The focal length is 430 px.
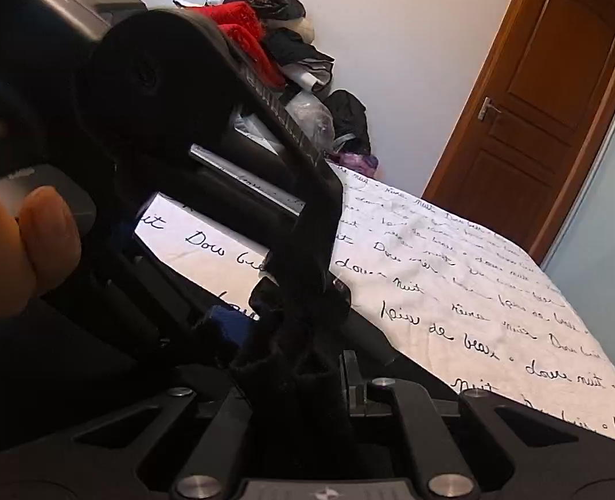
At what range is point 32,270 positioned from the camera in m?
0.086

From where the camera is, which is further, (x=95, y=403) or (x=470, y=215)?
(x=470, y=215)

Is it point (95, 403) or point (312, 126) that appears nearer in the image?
point (95, 403)

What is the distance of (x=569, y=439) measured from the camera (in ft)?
0.197

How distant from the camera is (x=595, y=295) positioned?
0.985 metres

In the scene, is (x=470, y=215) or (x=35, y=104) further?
(x=470, y=215)

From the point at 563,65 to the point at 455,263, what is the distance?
2.324m

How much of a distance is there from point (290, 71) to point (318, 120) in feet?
0.948

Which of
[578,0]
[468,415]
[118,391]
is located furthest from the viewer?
[578,0]

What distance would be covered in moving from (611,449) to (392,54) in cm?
253.4

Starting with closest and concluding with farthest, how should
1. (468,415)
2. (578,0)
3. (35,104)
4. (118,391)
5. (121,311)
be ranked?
1. (468,415)
2. (35,104)
3. (121,311)
4. (118,391)
5. (578,0)

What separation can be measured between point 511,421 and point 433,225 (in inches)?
23.57

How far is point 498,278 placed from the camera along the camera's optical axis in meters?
0.522

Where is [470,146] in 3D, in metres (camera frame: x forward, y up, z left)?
(2.329, 0.609, -0.942)

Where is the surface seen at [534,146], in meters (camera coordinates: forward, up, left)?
(2.245, 0.625, -1.338)

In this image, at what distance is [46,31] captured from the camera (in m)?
0.088

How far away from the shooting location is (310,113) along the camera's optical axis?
2.023 m

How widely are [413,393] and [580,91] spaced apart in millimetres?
2747

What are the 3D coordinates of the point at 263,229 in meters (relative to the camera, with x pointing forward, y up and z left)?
(0.113, 0.005, 0.012)

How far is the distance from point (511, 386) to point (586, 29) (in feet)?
8.746

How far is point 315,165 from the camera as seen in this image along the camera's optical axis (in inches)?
4.16

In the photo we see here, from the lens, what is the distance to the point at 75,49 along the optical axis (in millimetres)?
90

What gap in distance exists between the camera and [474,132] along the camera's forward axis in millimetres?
2300
